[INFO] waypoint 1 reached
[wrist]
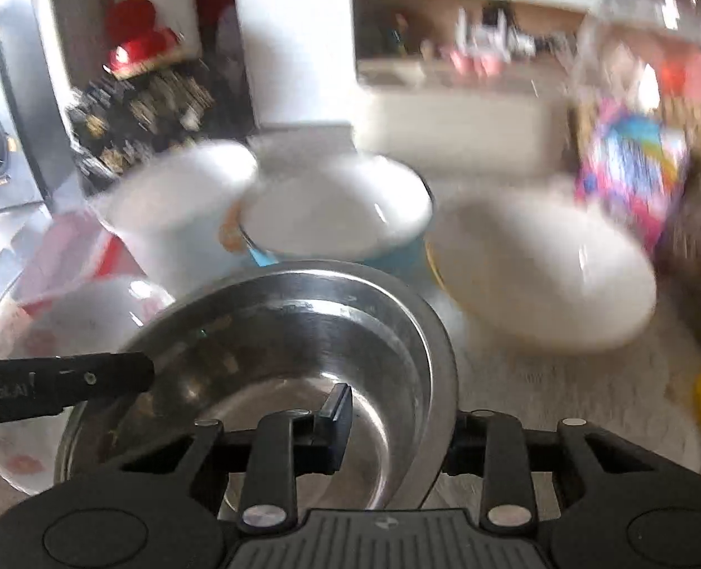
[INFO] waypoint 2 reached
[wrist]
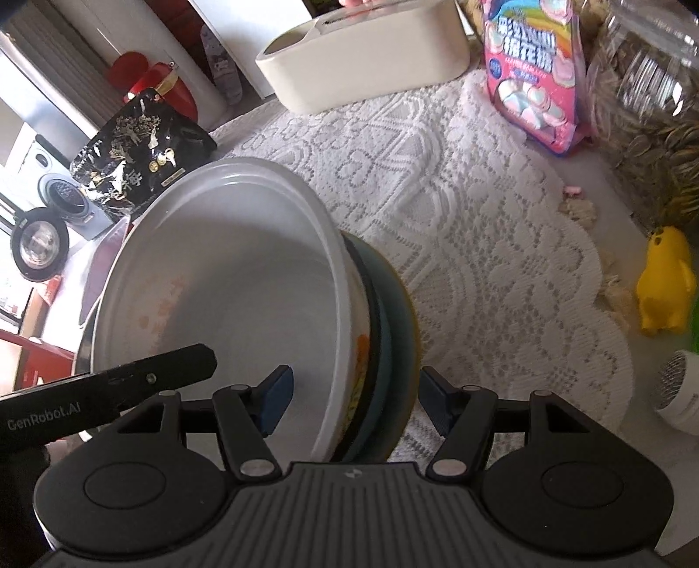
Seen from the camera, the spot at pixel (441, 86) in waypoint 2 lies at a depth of 30.1 centimetres.
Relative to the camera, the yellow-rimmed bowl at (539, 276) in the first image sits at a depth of 30.2 centimetres.
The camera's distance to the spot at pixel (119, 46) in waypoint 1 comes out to 110.5 centimetres.
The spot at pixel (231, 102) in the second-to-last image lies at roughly 43.4 centimetres from the camera.
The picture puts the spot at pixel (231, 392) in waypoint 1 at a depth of 16.2 centimetres.
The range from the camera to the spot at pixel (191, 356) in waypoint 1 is 16.1 centimetres.
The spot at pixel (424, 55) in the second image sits 26.6 centimetres from the camera.
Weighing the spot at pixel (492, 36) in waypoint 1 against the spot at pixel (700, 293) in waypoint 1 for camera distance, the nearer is the spot at pixel (700, 293) in waypoint 1.
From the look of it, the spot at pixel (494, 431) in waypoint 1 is 8.3 centimetres from the camera.
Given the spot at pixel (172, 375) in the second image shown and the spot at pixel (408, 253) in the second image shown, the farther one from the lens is the spot at pixel (408, 253) in the second image shown.
